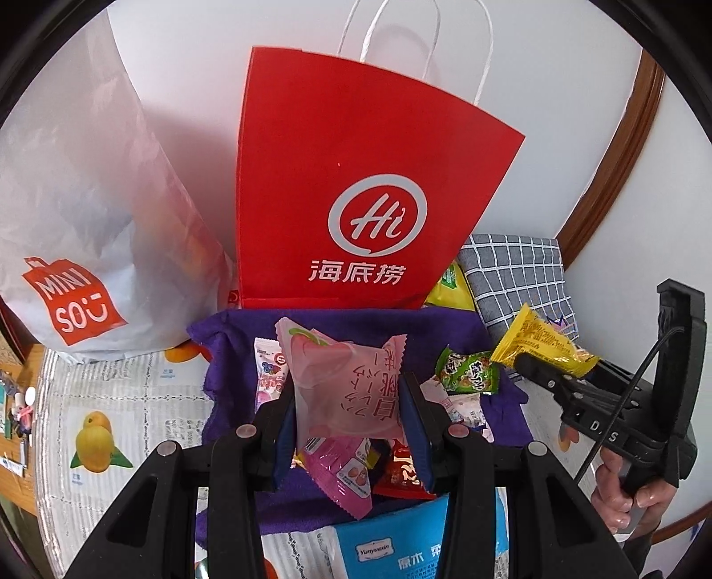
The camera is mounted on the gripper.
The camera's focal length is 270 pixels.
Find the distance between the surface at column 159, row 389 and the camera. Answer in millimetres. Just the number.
216
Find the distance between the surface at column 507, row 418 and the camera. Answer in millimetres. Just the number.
279
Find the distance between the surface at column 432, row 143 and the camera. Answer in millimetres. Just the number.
165
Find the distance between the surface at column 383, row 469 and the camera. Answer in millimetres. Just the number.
214
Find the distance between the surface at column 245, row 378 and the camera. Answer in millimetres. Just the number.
250
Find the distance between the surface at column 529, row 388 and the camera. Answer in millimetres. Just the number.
349
